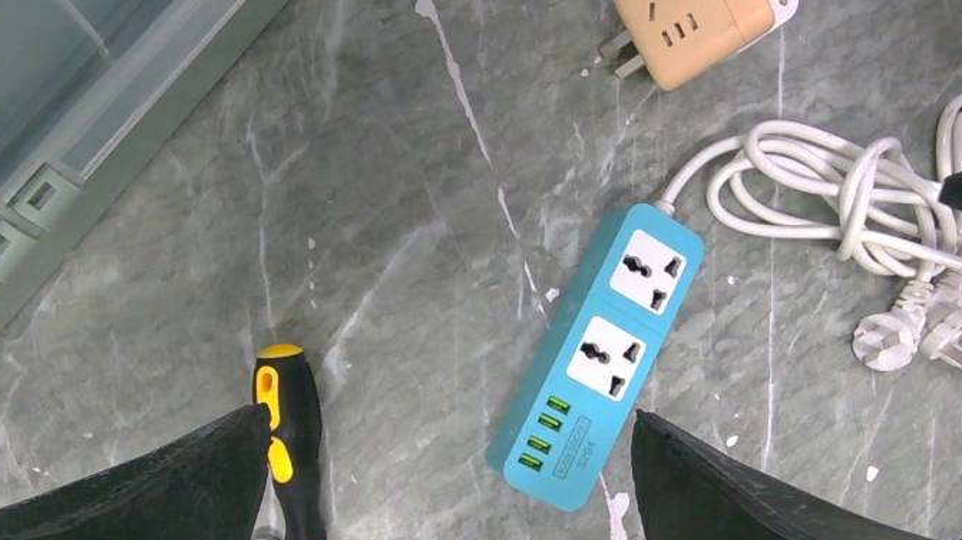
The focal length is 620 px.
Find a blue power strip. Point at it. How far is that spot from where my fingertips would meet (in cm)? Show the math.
Where the fingertips would meet: pixel (449, 420), depth ≈ 14.9 cm
Blue power strip: pixel (549, 450), depth ≈ 30.8 cm
Forward = object depth − fingertip depth = 30.8 − 14.9 = 15.9 cm
Right of the fingertips ≈ 4.4 cm
Down from the fingertips ≈ 3.4 cm
Total distance = √(forward² + right² + down²) = √(15.9² + 4.4² + 3.4²) = 16.8 cm
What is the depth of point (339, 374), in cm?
31.2
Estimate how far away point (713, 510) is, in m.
0.097
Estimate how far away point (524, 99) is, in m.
0.328
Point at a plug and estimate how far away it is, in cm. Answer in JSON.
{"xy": [684, 35], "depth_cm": 29.6}
